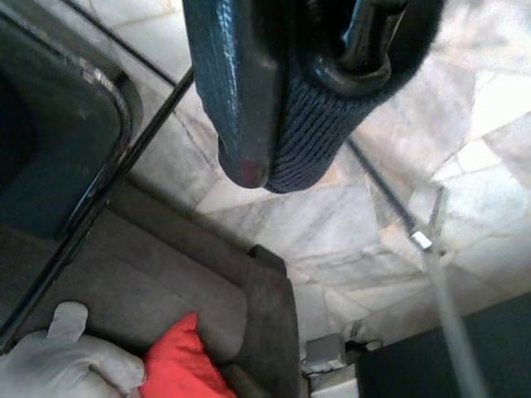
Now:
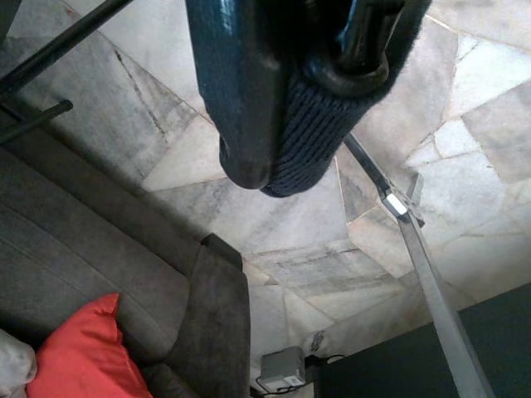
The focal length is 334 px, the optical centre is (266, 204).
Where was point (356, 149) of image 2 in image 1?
[384, 190]
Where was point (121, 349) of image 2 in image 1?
[205, 358]
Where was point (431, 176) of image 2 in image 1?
[456, 188]
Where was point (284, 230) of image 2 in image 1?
[322, 239]
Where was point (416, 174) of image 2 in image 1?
[441, 187]
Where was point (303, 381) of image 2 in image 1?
[344, 364]
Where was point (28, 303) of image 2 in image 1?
[132, 326]
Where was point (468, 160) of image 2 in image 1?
[491, 173]
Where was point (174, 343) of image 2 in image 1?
[241, 347]
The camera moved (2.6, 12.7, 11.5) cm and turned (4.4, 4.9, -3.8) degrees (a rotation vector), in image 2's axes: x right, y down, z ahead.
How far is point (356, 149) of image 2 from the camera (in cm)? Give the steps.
Match in image 1: (384, 190)
Lens distortion: small
With the camera's turn undone = (384, 190) rotated by (-4.4, -4.9, 3.8) degrees = (353, 222)
Disparity in y = 222 − 149 = 73 px
Pixels from centre = 222 − 204 = 18 px
Depth = (focal length × move down − pixels from centre × move ahead) ÷ disparity = (334 × 12.7 − 18 × 11.5) ÷ 73 = (4241.8 − 207) ÷ 73 = 4034.8 ÷ 73 = 55.3 cm
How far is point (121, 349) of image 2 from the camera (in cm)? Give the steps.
Match in image 1: (205, 358)
Lens distortion: small
With the camera's turn undone = (205, 358) rotated by (-4.4, -4.9, 3.8) degrees = (160, 388)
Disparity in x = 160 − 121 = 39 px
Pixels from centre = 160 − 266 = -106 px
Depth = (focal length × move right − pixels from centre × move ahead) ÷ disparity = (334 × 2.6 − (-106) × 11.5) ÷ 39 = (868.4 − (-1219)) ÷ 39 = 2087.4 ÷ 39 = 53.5 cm
